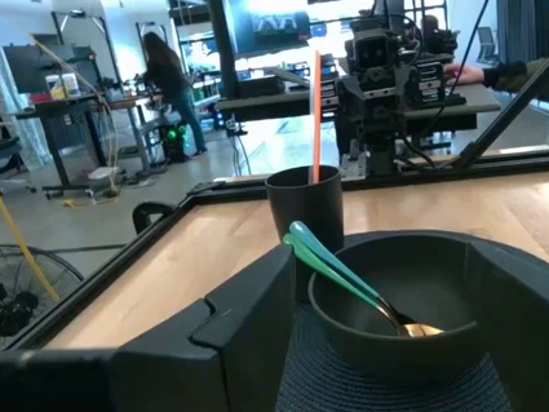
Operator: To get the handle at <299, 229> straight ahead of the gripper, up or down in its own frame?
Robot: Down
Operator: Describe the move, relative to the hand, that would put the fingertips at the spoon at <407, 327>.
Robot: Right by 4.4 centimeters, down by 16.4 centimeters and forward by 17.6 centimeters
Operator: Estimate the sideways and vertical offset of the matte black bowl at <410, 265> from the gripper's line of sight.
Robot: Right by 5.5 centimeters and down by 14.6 centimeters
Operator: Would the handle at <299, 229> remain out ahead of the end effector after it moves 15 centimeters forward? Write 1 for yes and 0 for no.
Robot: 1
